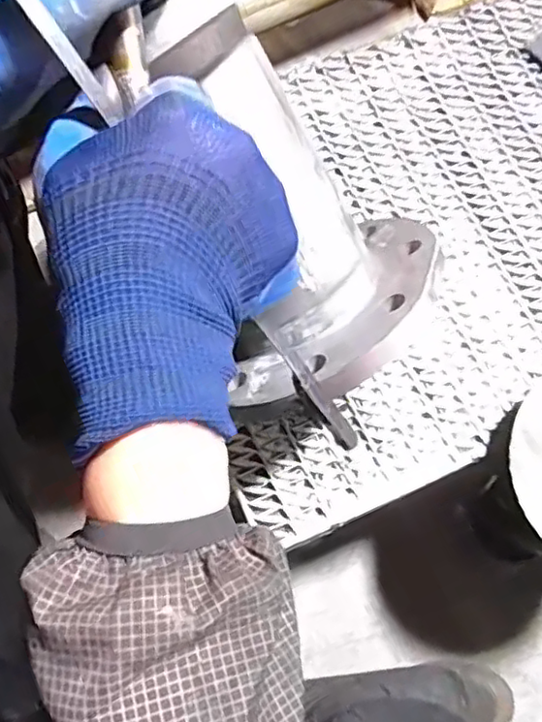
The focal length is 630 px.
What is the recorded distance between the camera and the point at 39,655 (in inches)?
8.00

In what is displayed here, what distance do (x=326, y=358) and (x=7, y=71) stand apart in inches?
8.77

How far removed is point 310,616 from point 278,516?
9.47 inches

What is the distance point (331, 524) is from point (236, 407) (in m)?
0.154

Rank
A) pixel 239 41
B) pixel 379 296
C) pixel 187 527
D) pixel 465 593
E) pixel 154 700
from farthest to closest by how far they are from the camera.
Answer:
pixel 465 593, pixel 379 296, pixel 239 41, pixel 187 527, pixel 154 700

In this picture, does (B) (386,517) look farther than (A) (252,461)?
Yes

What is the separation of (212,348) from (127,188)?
0.062 meters

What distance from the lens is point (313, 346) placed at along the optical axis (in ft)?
1.301

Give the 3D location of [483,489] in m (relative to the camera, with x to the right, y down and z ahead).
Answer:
(0.194, 0.119, 0.582)

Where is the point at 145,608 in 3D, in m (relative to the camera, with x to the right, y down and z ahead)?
(-0.039, 0.077, 0.196)

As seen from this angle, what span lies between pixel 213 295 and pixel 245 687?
0.132m

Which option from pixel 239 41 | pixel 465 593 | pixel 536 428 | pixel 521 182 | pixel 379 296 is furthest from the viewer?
pixel 465 593

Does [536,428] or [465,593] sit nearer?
[536,428]

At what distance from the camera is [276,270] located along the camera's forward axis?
0.827ft

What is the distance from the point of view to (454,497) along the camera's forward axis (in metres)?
0.612

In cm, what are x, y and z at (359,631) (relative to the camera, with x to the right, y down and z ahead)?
(9.4, 28.9, 67.2)

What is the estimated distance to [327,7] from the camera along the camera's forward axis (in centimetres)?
82.3

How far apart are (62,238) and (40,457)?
0.255 metres

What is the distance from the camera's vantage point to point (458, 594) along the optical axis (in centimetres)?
65.4

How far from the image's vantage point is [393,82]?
0.596 metres

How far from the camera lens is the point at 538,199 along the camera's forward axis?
57.3cm

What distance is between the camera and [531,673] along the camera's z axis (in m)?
0.667

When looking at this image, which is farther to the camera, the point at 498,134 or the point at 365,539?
the point at 365,539
